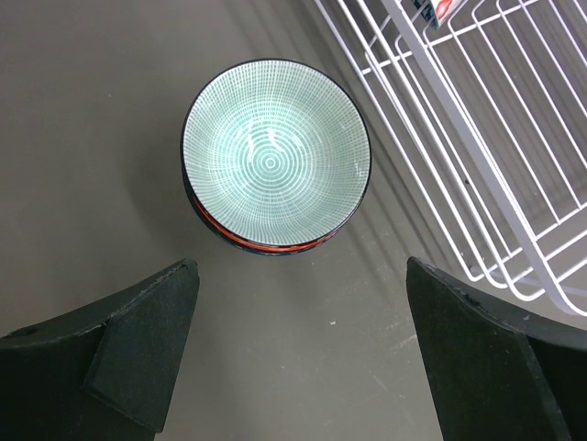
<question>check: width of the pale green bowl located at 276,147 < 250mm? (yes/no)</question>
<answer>Yes</answer>
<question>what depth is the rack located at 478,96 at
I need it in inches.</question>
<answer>The rack located at 478,96 has a depth from the camera of 12.7in.</answer>
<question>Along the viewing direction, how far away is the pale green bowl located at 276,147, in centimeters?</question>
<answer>In camera coordinates, the pale green bowl located at 276,147 has a depth of 23.8cm.</answer>
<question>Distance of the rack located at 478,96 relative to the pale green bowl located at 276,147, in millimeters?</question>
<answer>The estimated distance from the rack located at 478,96 to the pale green bowl located at 276,147 is 208mm.</answer>
